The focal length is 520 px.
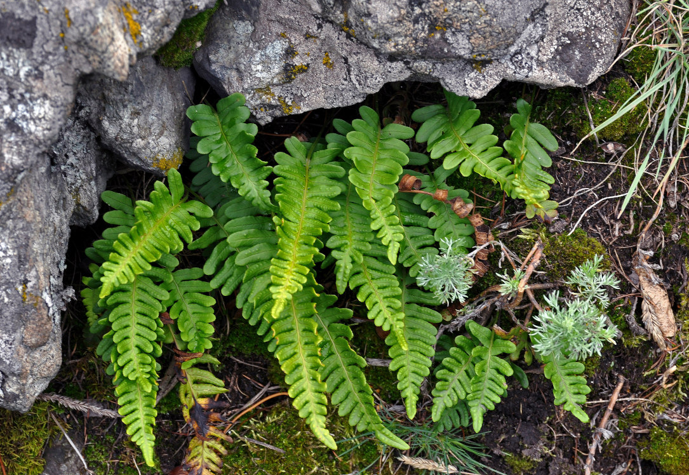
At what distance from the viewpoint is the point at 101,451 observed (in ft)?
11.4

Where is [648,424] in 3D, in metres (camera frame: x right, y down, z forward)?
(2.00, 1.23, 3.44)

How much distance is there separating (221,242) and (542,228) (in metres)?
2.09

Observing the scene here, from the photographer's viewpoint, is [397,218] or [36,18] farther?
[397,218]

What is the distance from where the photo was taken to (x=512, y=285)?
319 cm

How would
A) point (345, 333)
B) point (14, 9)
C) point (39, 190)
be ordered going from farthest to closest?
point (345, 333), point (39, 190), point (14, 9)

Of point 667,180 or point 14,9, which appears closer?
point 14,9

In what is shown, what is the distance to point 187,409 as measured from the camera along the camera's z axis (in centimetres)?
340

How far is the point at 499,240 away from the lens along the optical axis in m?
3.44

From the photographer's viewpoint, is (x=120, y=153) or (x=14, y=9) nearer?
(x=14, y=9)

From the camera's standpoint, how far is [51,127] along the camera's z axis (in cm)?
244

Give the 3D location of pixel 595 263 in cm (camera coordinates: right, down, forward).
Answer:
(151, 16, 313)

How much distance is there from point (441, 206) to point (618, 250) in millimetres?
1242

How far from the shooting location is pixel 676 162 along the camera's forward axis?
11.2ft

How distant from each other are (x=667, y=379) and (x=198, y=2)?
3.65 m

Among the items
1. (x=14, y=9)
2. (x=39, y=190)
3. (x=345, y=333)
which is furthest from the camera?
(x=345, y=333)

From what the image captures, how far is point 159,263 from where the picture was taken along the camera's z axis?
333 centimetres

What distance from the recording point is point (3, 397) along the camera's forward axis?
2.93 m

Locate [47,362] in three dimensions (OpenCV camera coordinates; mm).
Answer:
(-1694, 716, 2976)

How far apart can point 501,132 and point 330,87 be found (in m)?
1.22

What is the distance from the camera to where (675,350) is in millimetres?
3416

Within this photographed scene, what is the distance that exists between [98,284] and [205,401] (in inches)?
39.8

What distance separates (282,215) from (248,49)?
1.05m
